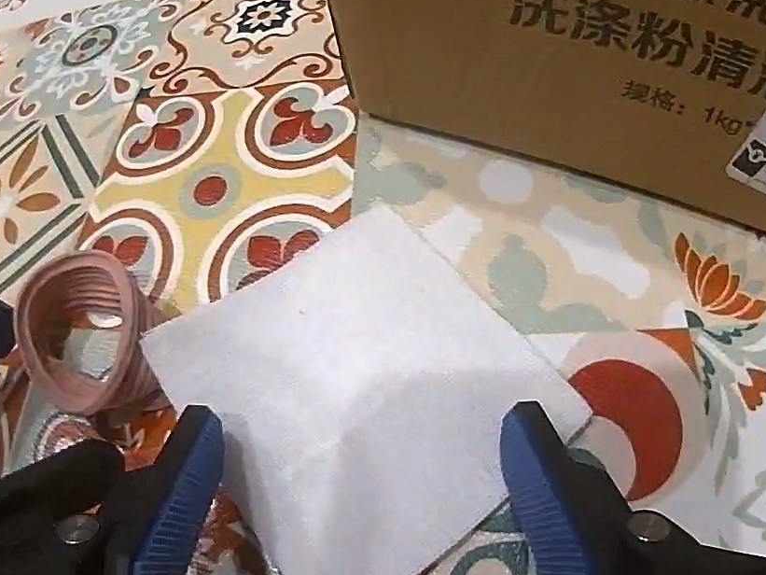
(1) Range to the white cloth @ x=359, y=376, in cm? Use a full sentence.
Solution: The white cloth @ x=359, y=376 sits 13.0 centimetres from the camera.
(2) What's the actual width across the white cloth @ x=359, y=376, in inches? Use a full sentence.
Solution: The width across the white cloth @ x=359, y=376 works out to 2.9 inches.
